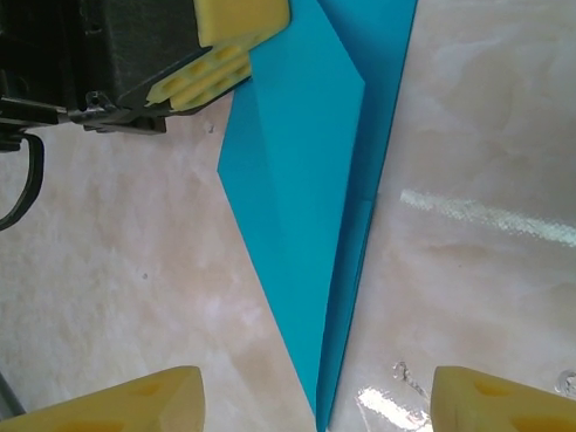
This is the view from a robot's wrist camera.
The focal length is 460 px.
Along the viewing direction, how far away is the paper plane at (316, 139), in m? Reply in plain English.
0.167 metres from the camera.
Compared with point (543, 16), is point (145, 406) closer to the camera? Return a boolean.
True
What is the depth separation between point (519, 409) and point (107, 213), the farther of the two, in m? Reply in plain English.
About 0.246 metres further away.
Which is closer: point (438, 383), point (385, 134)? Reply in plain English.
It's point (438, 383).
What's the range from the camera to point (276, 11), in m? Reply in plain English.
The depth is 0.161 metres.
